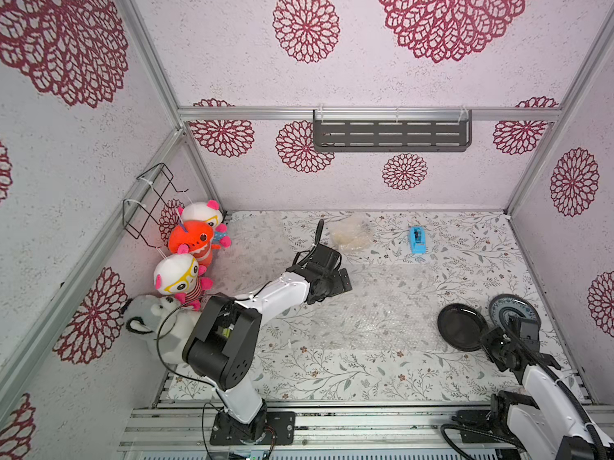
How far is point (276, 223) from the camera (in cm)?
120.2
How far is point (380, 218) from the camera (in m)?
1.228
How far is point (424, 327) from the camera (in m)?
0.927
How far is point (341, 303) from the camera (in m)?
0.979
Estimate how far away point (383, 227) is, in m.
1.192
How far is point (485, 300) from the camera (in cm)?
99.0
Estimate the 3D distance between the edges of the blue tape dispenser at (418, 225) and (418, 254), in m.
0.110
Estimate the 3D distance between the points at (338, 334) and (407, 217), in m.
0.558
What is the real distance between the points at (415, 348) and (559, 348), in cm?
42.4
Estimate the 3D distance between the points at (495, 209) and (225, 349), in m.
1.167
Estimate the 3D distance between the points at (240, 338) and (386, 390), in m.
0.506
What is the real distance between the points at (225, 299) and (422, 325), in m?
0.626
